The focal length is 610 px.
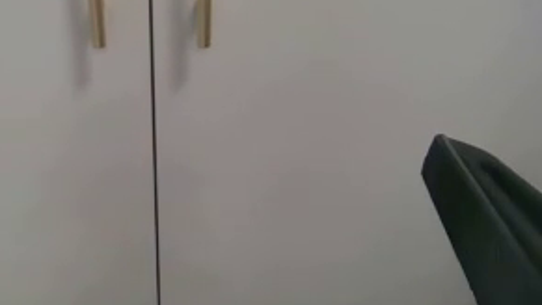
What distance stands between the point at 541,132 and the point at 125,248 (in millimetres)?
398

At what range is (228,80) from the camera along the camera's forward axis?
0.513 meters

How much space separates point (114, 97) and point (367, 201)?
0.264 meters

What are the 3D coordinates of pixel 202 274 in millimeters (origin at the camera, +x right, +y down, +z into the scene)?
(-74, 128, 631)

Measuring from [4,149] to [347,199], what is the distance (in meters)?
0.324

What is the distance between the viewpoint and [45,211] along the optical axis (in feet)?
1.818

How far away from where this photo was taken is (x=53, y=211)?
1.823ft

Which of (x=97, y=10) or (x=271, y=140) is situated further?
(x=271, y=140)

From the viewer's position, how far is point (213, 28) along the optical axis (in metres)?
0.485

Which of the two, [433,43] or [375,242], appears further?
[375,242]

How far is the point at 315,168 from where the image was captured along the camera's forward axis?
577mm

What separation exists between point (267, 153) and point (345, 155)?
72mm

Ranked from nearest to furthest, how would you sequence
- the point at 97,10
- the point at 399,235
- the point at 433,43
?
the point at 97,10
the point at 433,43
the point at 399,235

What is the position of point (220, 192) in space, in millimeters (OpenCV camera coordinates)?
(-49, 38, 575)

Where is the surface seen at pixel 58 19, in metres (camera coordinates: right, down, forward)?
(-0.165, -0.104, 0.458)

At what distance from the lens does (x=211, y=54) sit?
49.7 cm

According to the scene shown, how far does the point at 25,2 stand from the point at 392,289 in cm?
47.5

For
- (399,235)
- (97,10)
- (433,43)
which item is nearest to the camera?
(97,10)

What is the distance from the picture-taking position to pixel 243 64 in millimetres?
507

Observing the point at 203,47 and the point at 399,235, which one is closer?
the point at 203,47

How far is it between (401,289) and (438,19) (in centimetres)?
30.5

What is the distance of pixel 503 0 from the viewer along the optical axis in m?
0.519

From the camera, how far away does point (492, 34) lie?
0.532 m
